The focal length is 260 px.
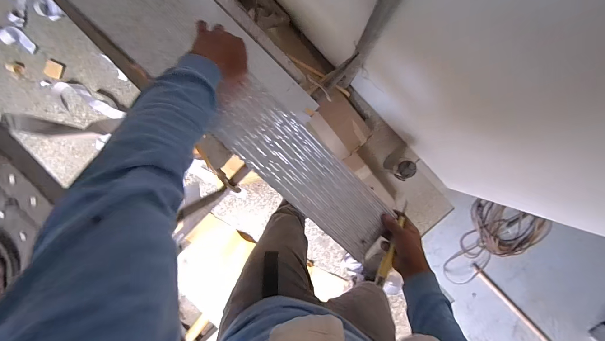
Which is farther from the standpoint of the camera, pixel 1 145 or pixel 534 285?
pixel 534 285

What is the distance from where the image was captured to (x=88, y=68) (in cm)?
127.5

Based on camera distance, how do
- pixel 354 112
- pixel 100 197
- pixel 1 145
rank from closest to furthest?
1. pixel 100 197
2. pixel 1 145
3. pixel 354 112

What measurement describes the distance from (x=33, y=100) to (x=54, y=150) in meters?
1.237

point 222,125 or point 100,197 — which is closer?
point 100,197

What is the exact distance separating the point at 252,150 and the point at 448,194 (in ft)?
3.376

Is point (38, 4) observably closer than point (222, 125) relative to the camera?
No

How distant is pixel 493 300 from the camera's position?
4.019ft

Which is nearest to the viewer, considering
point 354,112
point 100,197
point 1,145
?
point 100,197

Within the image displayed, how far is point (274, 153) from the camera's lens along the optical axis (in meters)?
0.534

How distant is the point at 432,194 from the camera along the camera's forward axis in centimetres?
120.2

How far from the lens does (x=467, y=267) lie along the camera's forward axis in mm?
1212

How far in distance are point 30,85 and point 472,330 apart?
250.9cm

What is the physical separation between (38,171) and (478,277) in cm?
157.5

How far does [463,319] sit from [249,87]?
56.47 inches

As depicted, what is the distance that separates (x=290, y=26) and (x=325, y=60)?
0.758ft

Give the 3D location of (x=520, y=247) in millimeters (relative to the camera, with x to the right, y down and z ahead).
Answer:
(992, 348, 1171)

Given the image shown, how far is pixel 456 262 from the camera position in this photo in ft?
3.995

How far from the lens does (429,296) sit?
18.42 inches

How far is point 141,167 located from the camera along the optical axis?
0.242m

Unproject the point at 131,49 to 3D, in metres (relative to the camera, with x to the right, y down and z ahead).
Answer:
(-0.323, -0.228, 0.488)

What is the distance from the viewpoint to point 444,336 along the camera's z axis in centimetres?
43.0

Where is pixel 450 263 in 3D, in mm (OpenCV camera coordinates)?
(702, 441, 1220)
